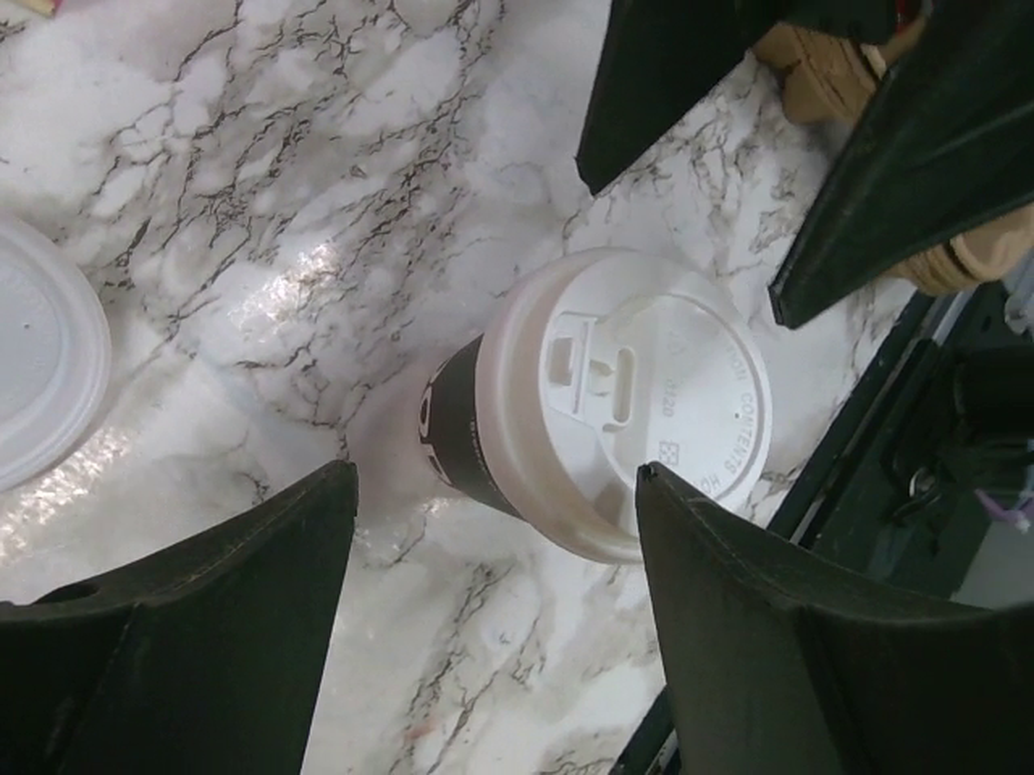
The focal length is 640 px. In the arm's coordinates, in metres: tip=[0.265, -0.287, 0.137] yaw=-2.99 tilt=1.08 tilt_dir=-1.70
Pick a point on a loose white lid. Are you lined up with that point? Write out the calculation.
Loose white lid: at (33, 372)
Where the gripper would land, going straight down: (365, 478)
Gap right in the image ≈ -0.111 m
Gap up in the image ≈ 0.034 m
Image right, in the arm's axes = (cos(yaw), sin(yaw)) = (cos(-2.99), sin(-2.99)) = (-0.989, -0.151)
Image up, in the arm's axes = (-sin(yaw), cos(yaw)) = (0.151, -0.989)
Move = gap right · image right + gap up · image up = -0.111 · (-0.989, -0.151) + 0.034 · (0.151, -0.989) = (0.115, -0.017) m
Goal = tip + move = (0.265, -0.287) + (0.115, -0.017) = (0.380, -0.304) m
Length of the move = √(0.115² + (-0.017)²) = 0.116 m
Lined up (within 0.02 m)? 0.116 ≥ 0.02, so no
